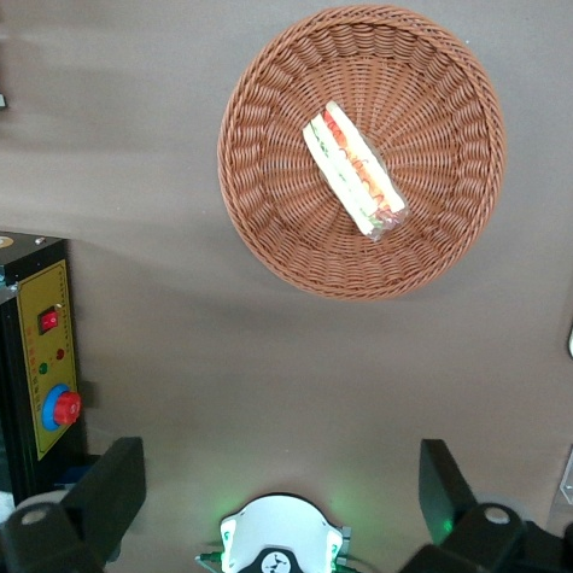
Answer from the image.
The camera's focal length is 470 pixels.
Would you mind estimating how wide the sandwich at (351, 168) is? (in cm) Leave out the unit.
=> 5.1
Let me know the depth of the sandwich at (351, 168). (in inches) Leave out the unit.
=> 17.6
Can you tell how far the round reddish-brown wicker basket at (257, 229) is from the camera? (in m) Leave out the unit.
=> 0.519
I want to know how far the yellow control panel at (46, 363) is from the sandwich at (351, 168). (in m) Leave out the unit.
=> 0.420
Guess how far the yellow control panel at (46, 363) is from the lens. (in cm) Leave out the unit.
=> 54.9
